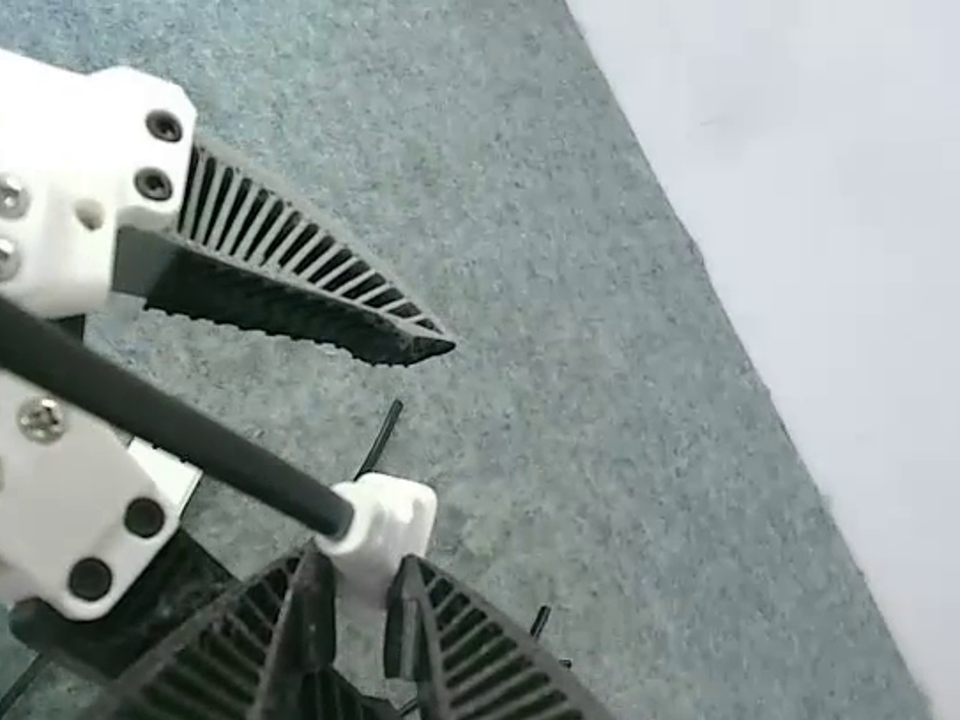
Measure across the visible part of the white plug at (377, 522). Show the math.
Real span ≈ 2.0 cm
Opposite edges: (355, 593), (393, 477)
Span in the image = √((393 - 355)² + (593 - 477)²) = 122 px
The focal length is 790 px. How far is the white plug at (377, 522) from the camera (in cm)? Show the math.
Distance = focal length × real span / span in the image = 790 × 2.0 / 122 = 13.0 cm
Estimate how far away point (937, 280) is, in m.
0.422
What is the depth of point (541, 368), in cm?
44.1
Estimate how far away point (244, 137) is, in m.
0.420
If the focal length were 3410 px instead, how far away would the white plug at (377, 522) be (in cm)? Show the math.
Distance = focal length × real span / span in the image = 3410 × 2.0 / 122 = 55.9 cm
